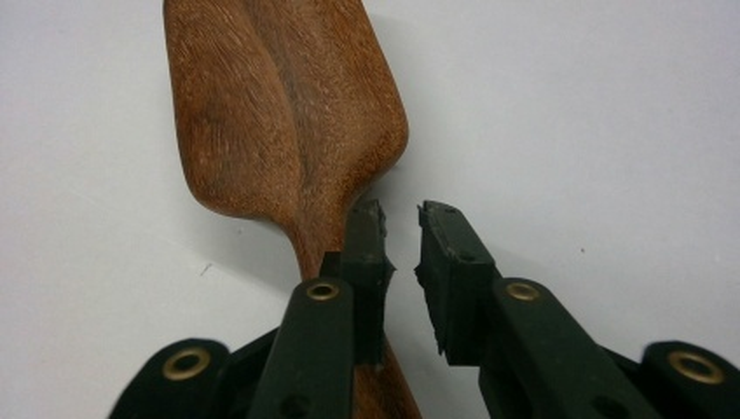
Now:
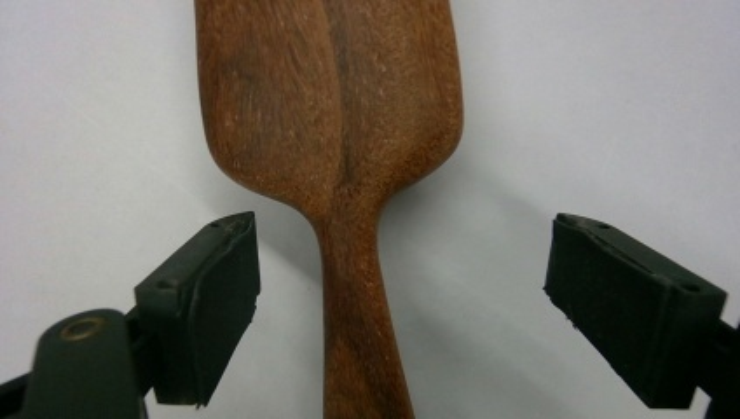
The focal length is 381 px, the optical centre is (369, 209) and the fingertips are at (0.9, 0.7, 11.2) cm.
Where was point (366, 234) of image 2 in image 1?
[334, 229]
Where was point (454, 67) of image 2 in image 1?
[389, 81]
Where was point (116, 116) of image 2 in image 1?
[113, 194]
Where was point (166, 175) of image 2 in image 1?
[159, 234]
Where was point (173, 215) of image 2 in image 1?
[166, 268]
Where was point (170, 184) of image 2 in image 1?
[163, 241]
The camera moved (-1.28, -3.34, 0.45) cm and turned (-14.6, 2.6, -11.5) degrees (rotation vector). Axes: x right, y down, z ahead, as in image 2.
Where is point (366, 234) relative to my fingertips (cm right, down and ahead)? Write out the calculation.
In image 1: (334, 229)
Lens distortion: small
Without the rotation = (334, 229) rotated by (14.6, -2.6, 11.5) degrees = (322, 122)
Shift in y = 122 - 234 = -112 px
Pixels from centre = 122 - 209 = -87 px
Depth = (focal length * move down - pixels from centre * move ahead) / shift = (381 * (-3.34) - (-87) * 0.45) / (-112) = (-1272.54 - (-39.15)) / (-112) = -1233.39 / (-112) = 11.0 cm
Right of the camera = (x - centre x) * depth / focal length = (366 - 369) * 11.0 / 381 = -0.1 cm
Down from the camera = (y - centre y) * depth / focal length = (234 - 209) * 11.0 / 381 = 0.7 cm
Offset = (right, down, depth) - fingertips = (-0.1, 0.7, 11.0) - (0.9, 0.7, 11.2) = (-1.0, 0.0, -0.2) cm
Between the fingers? yes
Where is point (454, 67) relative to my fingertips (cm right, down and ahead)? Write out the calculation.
In image 1: (389, 81)
Lens distortion: small
Without the rotation = (389, 81) rotated by (14.6, -2.6, 11.5) degrees = (412, -33)
Shift in y = -33 - 67 = -100 px
Pixels from centre = -33 - 209 = -242 px
Depth = (focal length * move down - pixels from centre * move ahead) / shift = (381 * (-3.34) - (-242) * 0.45) / (-100) = (-1272.54 - (-108.9)) / (-100) = -1163.64 / (-100) = 11.6 cm
Right of the camera = (x - centre x) * depth / focal length = (454 - 369) * 11.6 / 381 = 2.6 cm
Down from the camera = (y - centre y) * depth / focal length = (67 - 209) * 11.6 / 381 = -4.3 cm
Offset = (right, down, depth) - fingertips = (2.6, -4.3, 11.6) - (0.9, 0.7, 11.2) = (1.7, -5.0, 0.4) cm
Between the fingers? no
